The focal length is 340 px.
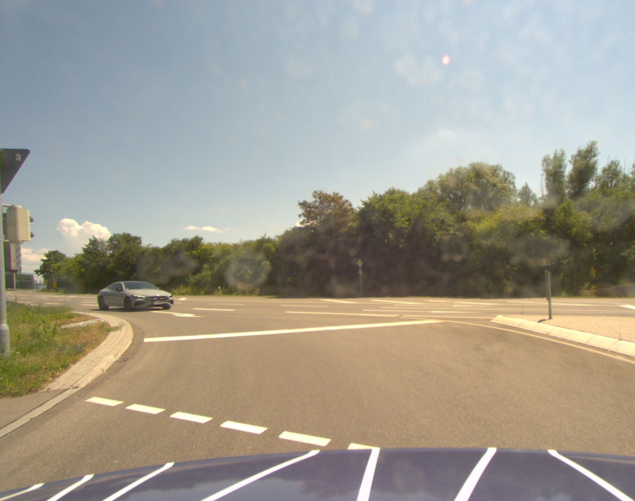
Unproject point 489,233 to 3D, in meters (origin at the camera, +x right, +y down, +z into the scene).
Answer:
(13.53, -1.37, 25.17)

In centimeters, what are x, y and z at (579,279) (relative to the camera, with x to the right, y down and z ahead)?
(1942, 206, 2244)

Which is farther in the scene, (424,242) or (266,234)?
(266,234)

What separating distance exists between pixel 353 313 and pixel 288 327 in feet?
14.2

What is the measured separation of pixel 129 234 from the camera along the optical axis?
6848 cm

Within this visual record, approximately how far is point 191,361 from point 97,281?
71.3 meters

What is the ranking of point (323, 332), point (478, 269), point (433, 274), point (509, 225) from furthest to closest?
point (433, 274) → point (478, 269) → point (509, 225) → point (323, 332)

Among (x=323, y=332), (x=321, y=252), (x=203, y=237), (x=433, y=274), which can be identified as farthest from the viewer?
(x=203, y=237)

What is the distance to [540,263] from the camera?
24.2 m

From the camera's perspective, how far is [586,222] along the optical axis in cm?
2338

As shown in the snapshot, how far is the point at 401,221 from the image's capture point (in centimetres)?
3088

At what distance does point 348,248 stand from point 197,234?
27.8 m

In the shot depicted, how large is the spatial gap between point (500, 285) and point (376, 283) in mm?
11035

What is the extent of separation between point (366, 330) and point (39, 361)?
6855 mm

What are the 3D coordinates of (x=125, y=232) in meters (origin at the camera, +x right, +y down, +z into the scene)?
(-32.90, -2.76, 68.13)

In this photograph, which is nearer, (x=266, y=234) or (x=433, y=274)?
(x=433, y=274)

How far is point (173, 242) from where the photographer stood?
5551cm

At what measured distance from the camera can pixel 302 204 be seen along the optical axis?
34.4m

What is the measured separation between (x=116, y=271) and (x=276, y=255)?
1296 inches

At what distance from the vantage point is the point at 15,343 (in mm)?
9619

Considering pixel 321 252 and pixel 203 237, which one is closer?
pixel 321 252

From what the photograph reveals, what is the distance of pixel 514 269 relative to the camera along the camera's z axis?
25.0 meters

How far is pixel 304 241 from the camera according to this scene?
111 ft
